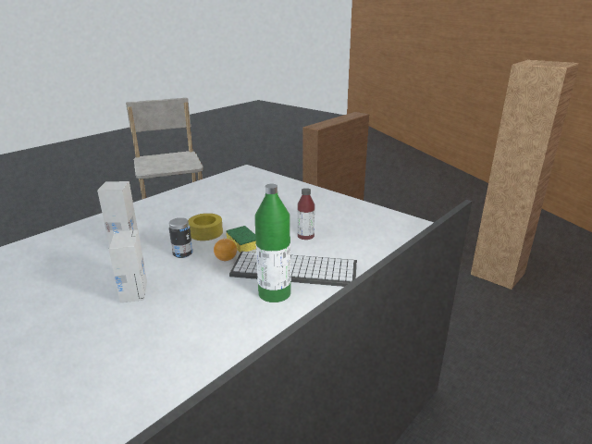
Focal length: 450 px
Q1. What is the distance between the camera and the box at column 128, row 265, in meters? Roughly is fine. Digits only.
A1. 1.1

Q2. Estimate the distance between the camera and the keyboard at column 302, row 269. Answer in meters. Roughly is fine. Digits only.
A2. 1.3

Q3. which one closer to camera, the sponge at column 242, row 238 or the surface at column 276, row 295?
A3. surface at column 276, row 295

